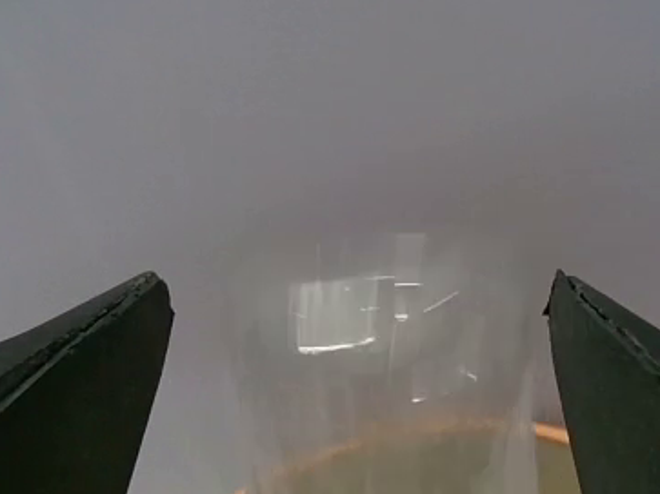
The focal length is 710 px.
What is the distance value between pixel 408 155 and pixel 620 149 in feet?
0.27

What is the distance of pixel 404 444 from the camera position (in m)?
0.32

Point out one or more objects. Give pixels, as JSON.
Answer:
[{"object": "blurred clear bottle", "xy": [397, 478]}]

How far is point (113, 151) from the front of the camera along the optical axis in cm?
35.3

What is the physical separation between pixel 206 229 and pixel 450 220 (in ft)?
0.40

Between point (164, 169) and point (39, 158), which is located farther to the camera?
point (39, 158)

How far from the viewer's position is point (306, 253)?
0.33 meters

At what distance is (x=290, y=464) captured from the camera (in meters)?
0.34

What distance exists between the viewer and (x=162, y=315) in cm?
15.0

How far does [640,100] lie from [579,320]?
14.6 centimetres

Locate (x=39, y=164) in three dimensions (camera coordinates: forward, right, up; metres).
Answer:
(0.378, -0.150, 0.043)

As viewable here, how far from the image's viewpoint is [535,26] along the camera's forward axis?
0.25 m

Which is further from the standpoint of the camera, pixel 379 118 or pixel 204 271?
pixel 204 271

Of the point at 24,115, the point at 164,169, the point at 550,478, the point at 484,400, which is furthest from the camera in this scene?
the point at 24,115

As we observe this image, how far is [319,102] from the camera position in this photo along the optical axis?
295 millimetres

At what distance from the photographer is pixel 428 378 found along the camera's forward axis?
1.017ft

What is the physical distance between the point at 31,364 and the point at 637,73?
215mm

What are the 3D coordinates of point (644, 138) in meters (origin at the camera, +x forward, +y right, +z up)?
(0.244, 0.112, 0.038)
